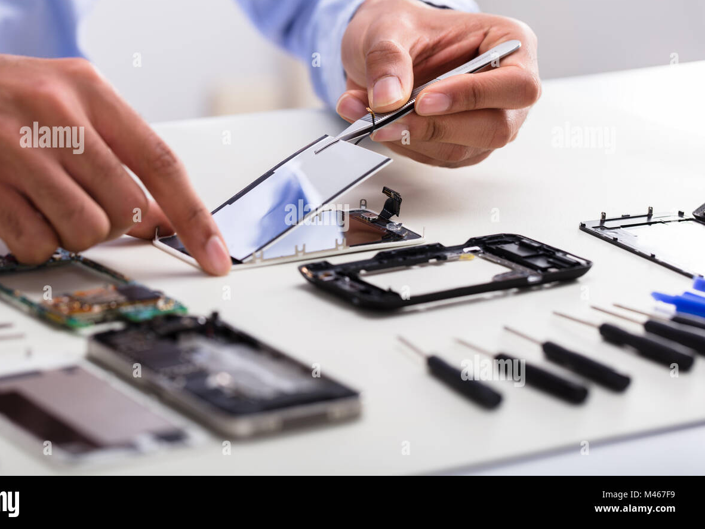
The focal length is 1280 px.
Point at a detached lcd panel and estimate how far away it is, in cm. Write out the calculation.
Position in the image: (326, 235)
Edge pixels: (161, 242), (417, 233)
Apparent span = sqrt((417 - 161)**2 + (242 - 233)**2) = 256 px
True span ~ 12.2 cm
Depth = focal length * true span / apparent span = 1280 * 12.2 / 256 = 61.0 cm
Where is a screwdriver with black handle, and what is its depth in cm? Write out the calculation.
Position in the image: (640, 343)
Edge pixels: (554, 311), (692, 365)
Apparent span = sqrt((692 - 554)**2 + (365 - 311)**2) = 148 px
True span ~ 5.6 cm
Depth = focal length * true span / apparent span = 1280 * 5.6 / 148 = 48.4 cm
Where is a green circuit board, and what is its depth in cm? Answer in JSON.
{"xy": [69, 302], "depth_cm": 50.7}
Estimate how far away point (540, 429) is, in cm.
43.6
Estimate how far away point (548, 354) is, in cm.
47.7
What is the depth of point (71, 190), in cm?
53.7
